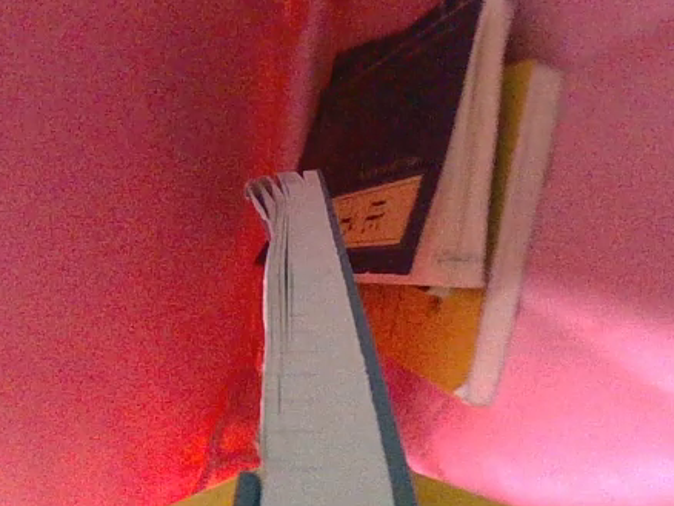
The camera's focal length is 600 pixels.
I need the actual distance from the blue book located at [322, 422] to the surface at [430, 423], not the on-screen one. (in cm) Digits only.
17.9
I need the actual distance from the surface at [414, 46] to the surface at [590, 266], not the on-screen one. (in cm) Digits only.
11.2
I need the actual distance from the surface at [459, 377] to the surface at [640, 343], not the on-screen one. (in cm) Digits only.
6.9
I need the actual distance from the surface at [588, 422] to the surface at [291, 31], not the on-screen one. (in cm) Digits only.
23.5
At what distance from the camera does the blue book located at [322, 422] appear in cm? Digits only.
7.6
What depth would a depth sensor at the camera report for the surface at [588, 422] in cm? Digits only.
17.9
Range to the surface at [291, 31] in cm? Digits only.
31.4
